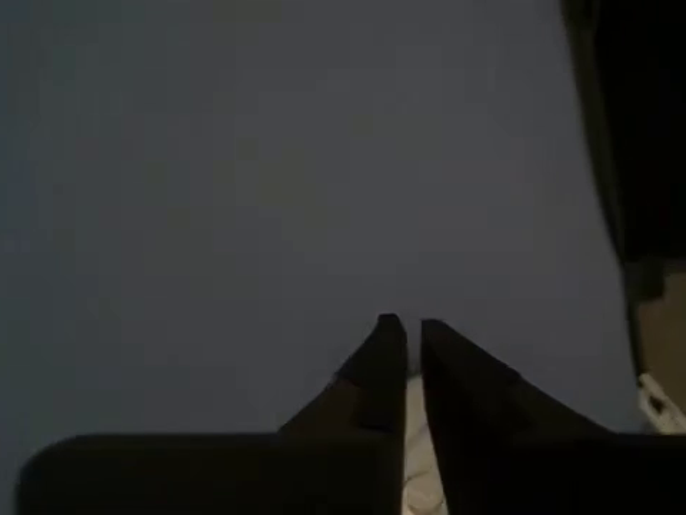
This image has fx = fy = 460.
Can you tell how far the spot at (72, 276) is from the camera? Give it in centimetres. Answer in a sentence.
Its depth is about 19.9 centimeters.

depth of the spot at (466, 103)
Give it in centimetres. Tell me briefly.
24.3 centimeters, roughly.

i need the depth for the spot at (63, 428)
Give it in centimetres. Tell me briefly.
Approximately 19.6 centimeters.

What is the distance between the camera and the spot at (47, 223)? Give it in centimetres. Answer in a sentence.
The spot at (47, 223) sits about 19.8 centimeters away.

